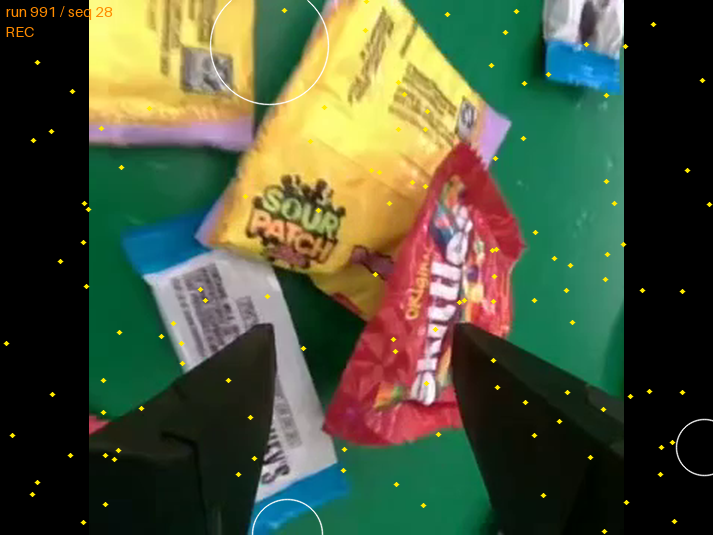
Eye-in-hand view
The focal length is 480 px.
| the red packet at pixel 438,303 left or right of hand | Right |
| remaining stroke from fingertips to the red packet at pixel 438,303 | 2 cm |
